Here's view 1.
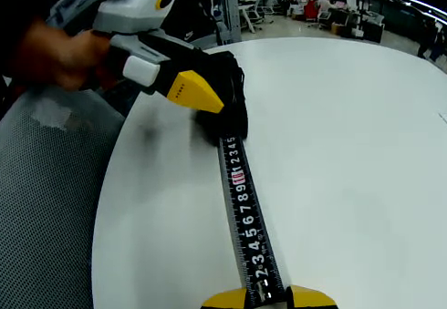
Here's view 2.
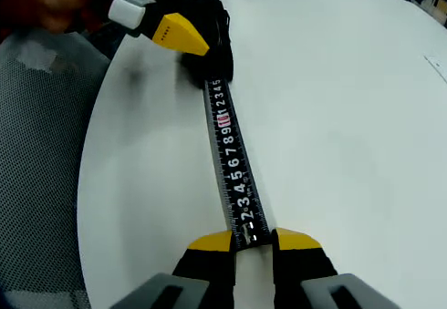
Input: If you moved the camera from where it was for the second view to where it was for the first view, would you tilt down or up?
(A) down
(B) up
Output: (B) up
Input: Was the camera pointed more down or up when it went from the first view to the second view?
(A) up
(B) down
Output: (B) down
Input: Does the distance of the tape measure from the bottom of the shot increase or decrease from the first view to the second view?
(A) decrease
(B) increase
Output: (B) increase
